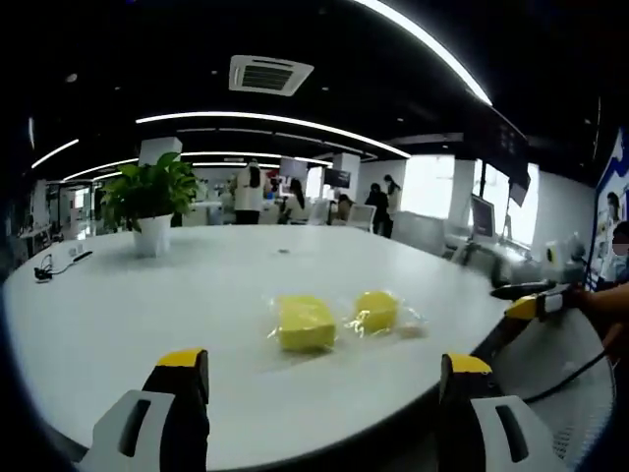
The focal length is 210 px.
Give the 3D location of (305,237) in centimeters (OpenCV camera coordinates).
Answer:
(-9.3, -9.2, 94.0)

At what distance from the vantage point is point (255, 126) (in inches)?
162.29

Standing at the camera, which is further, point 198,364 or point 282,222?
point 282,222

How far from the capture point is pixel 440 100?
2107 millimetres

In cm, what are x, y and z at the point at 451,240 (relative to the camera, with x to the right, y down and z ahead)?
(141.2, -19.5, 202.8)

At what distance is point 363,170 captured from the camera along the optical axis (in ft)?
21.552

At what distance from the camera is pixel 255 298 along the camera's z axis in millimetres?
375

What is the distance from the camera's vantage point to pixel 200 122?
344.7 cm

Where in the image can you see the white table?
(147, 315)

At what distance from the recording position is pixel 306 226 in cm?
125.6

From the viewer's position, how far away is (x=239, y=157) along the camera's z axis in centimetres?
563.9

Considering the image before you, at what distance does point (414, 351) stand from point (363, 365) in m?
0.088

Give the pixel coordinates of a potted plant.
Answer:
[149,197]

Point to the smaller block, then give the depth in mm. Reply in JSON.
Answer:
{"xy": [376, 310], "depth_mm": 310}

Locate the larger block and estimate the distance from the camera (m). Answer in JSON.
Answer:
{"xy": [306, 323], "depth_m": 0.253}

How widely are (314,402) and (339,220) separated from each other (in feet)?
11.043

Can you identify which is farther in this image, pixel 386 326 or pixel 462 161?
pixel 462 161

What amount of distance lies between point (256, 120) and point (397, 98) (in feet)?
10.254

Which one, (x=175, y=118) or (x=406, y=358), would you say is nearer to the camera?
(x=406, y=358)

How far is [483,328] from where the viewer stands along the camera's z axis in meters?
0.320

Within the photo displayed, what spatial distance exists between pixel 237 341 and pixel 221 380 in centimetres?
7.3
